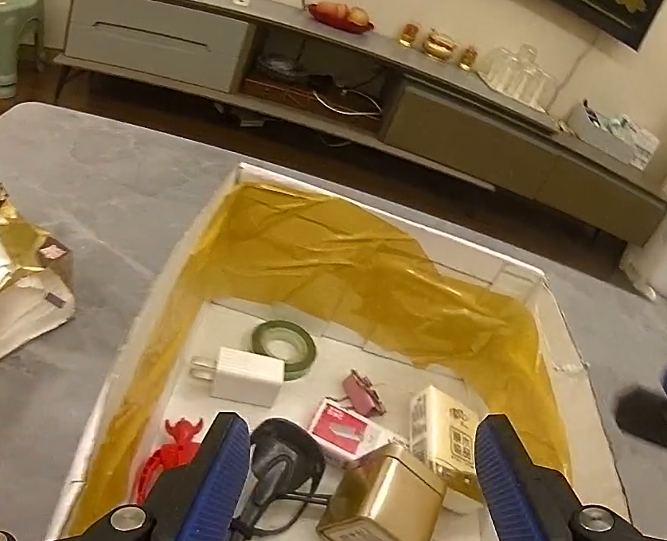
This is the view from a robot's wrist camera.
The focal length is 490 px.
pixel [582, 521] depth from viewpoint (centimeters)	7
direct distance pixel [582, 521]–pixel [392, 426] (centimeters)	26
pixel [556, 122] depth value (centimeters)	171
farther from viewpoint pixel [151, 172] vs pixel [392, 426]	pixel [151, 172]
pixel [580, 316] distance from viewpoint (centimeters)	54
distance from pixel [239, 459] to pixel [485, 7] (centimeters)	182
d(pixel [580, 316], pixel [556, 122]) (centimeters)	144
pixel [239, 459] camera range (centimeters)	11
